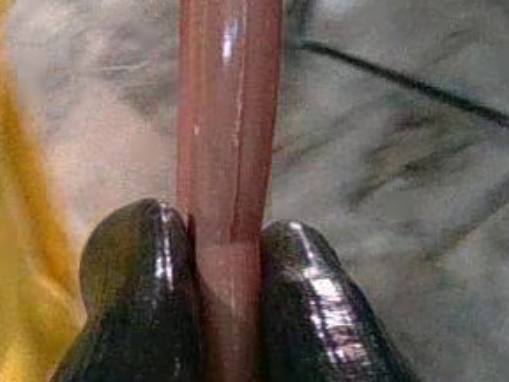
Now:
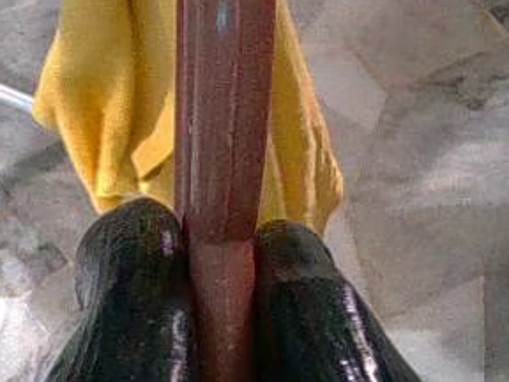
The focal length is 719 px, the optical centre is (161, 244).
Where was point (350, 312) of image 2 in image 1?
on the gripper
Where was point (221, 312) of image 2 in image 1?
on the gripper
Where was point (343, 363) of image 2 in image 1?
on the gripper
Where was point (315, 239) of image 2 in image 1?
on the gripper
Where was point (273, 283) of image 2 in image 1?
on the gripper
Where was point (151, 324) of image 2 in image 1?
on the gripper
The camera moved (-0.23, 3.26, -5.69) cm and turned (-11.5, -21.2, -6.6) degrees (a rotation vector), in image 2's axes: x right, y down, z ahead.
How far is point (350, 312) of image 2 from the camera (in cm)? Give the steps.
In image 1: it moves with the camera, so can't triangulate
Depth by eye ~ 7.1 cm
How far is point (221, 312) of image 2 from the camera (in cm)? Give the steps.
In image 1: it moves with the camera, so can't triangulate
Depth by eye ~ 7.7 cm
